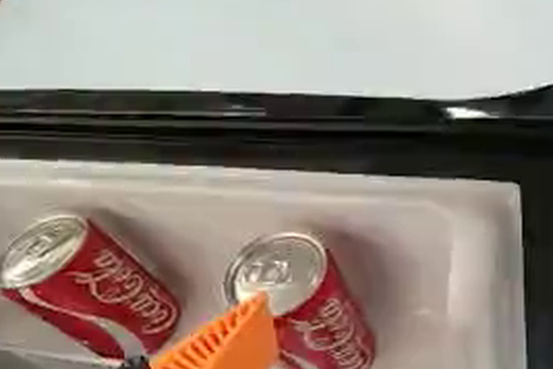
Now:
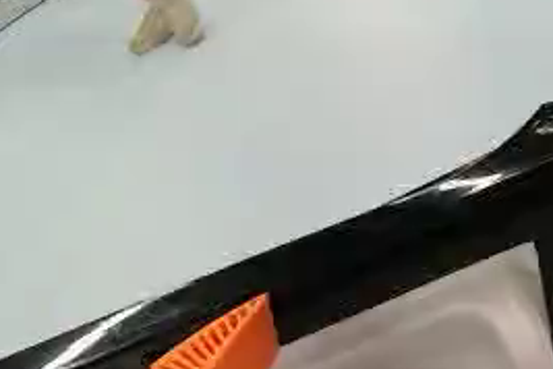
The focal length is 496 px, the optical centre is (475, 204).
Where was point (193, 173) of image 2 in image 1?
[284, 60]
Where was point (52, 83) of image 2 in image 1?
out of view
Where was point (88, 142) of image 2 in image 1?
[201, 12]
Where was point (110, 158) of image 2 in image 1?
[217, 31]
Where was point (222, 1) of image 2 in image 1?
out of view
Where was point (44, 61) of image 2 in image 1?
out of view
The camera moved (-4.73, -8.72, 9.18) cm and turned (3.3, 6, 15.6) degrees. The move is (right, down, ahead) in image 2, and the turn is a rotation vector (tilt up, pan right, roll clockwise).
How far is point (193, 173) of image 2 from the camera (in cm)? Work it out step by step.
Match in image 1: (284, 60)
Lens distortion: small
Corrected for the turn = (284, 60) rotated by (-3.3, -6, -15.6) degrees = (195, 149)
Shift in y = 149 - 173 = -24 px
Pixels from centre = 149 - 204 = -55 px
Depth = (focal length * move down - pixels from centre * move ahead) / shift = (496 * (-8.72) - (-55) * 9.18) / (-24) = (-4325.12 - (-504.9)) / (-24) = -3820.22 / (-24) = 159.2 cm
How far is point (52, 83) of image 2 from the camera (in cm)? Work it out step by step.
Match in image 1: out of view, so can't triangulate
Estimated depth ≈ 226.4 cm
